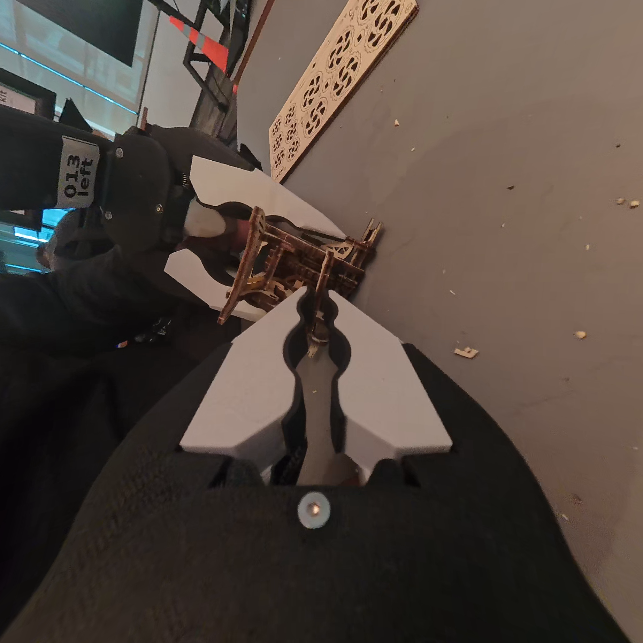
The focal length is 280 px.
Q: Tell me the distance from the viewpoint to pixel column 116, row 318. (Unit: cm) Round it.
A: 34 cm
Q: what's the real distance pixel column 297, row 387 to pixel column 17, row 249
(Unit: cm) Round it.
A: 656 cm
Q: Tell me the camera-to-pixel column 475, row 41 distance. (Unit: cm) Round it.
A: 13 cm
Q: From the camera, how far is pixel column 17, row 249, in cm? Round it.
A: 437 cm
